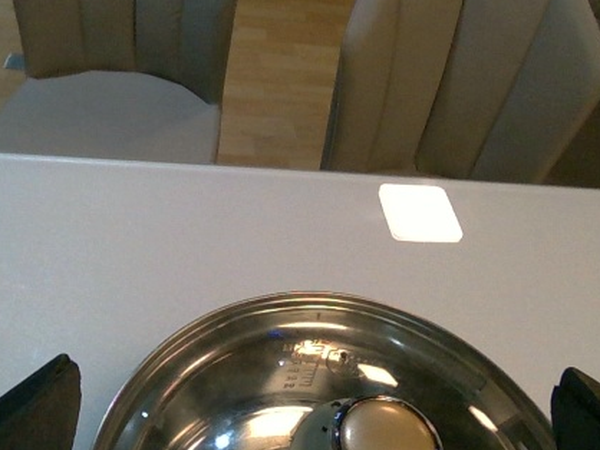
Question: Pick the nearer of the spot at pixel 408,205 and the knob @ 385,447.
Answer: knob @ 385,447

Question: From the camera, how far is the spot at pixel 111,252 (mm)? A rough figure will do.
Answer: 541

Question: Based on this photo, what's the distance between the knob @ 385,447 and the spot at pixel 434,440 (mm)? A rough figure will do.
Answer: 22

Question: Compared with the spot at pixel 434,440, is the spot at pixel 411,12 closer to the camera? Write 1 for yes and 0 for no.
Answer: 0

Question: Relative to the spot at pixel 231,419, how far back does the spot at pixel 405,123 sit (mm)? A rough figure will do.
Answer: 839

